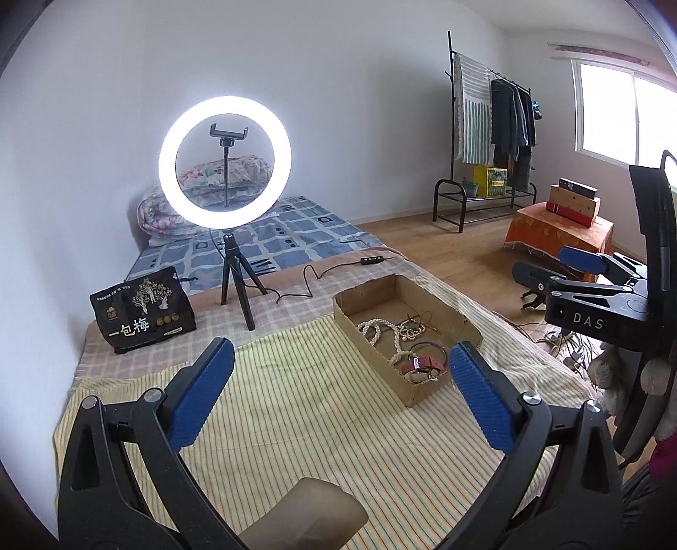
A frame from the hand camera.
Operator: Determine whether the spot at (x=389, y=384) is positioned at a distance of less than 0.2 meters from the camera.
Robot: no
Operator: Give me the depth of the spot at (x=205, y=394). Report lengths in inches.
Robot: 3.2 inches
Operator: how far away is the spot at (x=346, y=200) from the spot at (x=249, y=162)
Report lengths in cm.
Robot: 94.8 centimeters
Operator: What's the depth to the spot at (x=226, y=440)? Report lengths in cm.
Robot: 28.3 centimeters
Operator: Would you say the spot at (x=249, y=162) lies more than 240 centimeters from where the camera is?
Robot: no
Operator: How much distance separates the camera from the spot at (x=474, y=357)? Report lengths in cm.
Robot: 9.2 centimeters
